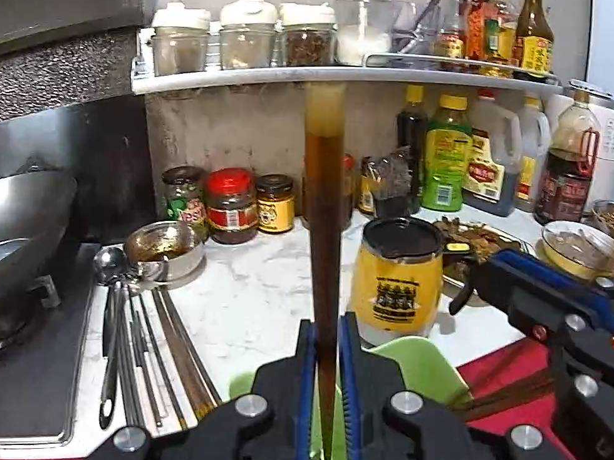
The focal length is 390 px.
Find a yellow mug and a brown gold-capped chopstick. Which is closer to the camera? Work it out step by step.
Yellow mug: at (397, 285), depth: about 38.0 cm
Brown gold-capped chopstick: at (325, 223), depth: about 7.6 cm
Comparison: 7.6 < 38.0
Answer: brown gold-capped chopstick
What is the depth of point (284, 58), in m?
0.514
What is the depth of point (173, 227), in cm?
57.1
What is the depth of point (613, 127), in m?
0.652
